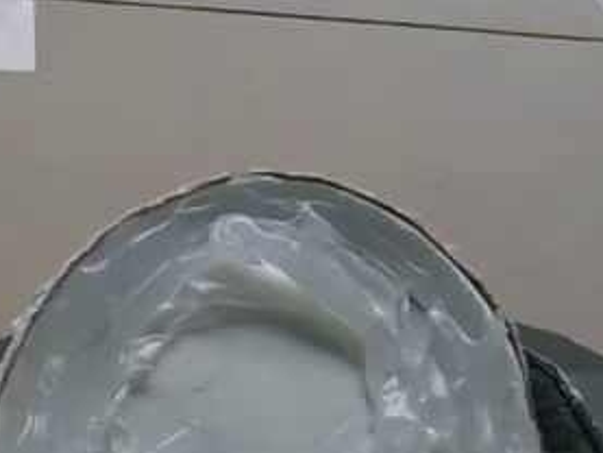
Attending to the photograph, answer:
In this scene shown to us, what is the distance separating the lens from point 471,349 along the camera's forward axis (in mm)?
83

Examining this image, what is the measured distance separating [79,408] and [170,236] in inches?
0.76

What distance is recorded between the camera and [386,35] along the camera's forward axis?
9.18 inches

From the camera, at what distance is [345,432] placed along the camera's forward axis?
0.078 m

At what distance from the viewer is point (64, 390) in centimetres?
7.3

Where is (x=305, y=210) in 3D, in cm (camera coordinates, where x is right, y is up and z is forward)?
(0.0, 0.2, 8.7)

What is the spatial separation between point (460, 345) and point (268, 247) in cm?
2.0

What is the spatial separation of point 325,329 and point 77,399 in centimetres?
2.4

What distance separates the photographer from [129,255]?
8.1 cm

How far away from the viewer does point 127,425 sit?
0.074 meters

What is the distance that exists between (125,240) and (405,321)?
28 millimetres

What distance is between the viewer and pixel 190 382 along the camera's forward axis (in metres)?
0.077

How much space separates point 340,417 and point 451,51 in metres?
0.172

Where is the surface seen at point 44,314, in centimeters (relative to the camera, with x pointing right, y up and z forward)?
(-2.3, -0.8, 7.6)

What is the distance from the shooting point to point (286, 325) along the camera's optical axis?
81 millimetres

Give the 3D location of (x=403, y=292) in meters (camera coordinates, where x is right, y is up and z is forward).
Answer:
(0.009, -0.006, 0.085)

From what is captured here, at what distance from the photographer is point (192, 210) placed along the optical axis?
0.085 metres
